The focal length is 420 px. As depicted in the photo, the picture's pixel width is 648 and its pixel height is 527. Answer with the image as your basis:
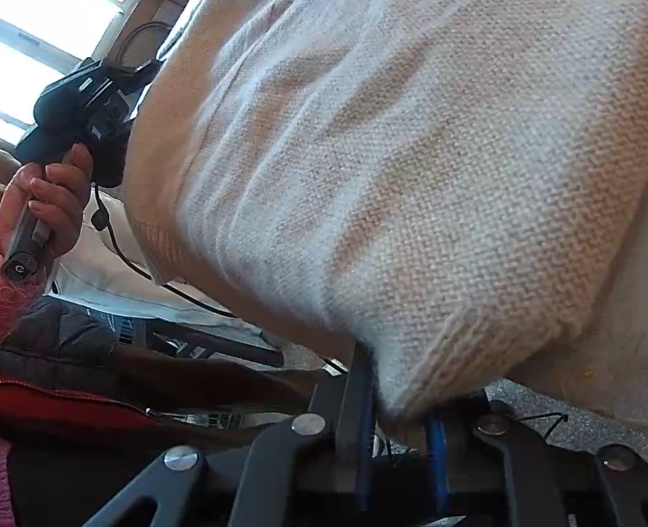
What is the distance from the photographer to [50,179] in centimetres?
28.4

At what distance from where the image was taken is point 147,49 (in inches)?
84.60

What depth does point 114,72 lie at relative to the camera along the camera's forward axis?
31.8 cm

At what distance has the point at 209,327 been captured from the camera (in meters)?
1.426

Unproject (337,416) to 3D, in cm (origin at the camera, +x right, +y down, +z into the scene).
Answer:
(0.2, 3.5, 9.2)

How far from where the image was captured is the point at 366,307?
103 millimetres

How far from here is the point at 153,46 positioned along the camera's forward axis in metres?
2.152

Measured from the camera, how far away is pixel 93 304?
3.784 ft

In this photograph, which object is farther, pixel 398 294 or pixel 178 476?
pixel 398 294

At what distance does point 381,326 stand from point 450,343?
0.80 inches

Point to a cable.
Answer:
(131, 264)

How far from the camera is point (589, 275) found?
2.94 inches

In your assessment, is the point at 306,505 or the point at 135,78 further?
the point at 135,78

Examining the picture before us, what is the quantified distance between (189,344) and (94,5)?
2255mm

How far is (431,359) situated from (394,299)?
0.72 inches

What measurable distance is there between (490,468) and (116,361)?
750 millimetres

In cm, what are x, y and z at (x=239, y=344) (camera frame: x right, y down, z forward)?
(-29.8, 28.1, 140.7)

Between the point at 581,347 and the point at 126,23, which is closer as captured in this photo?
the point at 581,347
